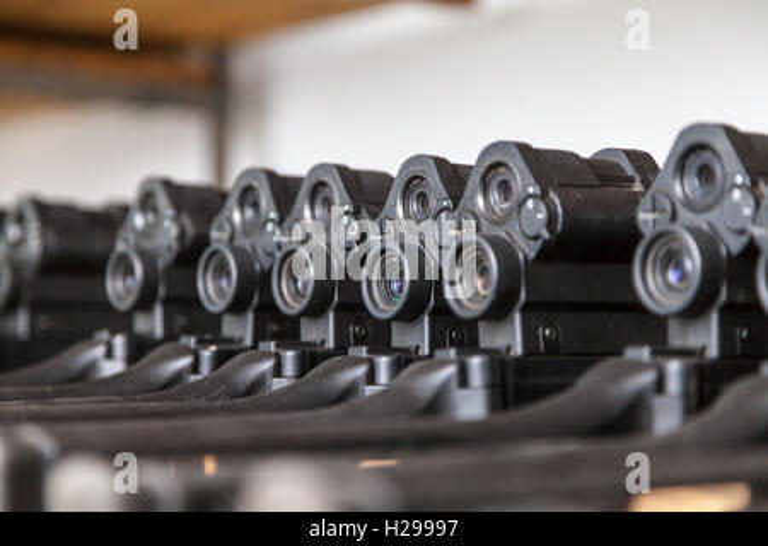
Checking: how far is pixel (487, 393) from my camera right now (mm)? Roughly is fine. Say it as you would aloud.
Answer: Seven hundred forty-three millimetres.
What's the depth to the scope lens near (669, 270) (mm)? Roughly is fine. Say it as you would aloud.
Answer: Seven hundred twenty-one millimetres.
Distance of the round lens element near (678, 270) from the lens (mm)? Roughly is fine. Say it as you would aloud.
Answer: Seven hundred nineteen millimetres.
Measure how much further back pixel (330, 338) is relative to pixel (659, 272). In mm, please. Roughly is fine. Say it as you would aloud.
Answer: One hundred fifty-three millimetres.
camera to pixel (639, 180) distance pls
In mm, please. Roughly is fine. Say it as you would aloud.
Answer: Eight hundred twelve millimetres.
From the round lens element near (678, 270), how far is the scope lens near (669, 270) (mm)? Roughly is fine. Say it as you would aloud.
Answer: Four millimetres.
What's the as-the-crow-flies distance from pixel (330, 338) to pixel (639, 180) (mm)? Roughly is fine. Say it as you would aloud.
Answer: One hundred fifty-five millimetres.
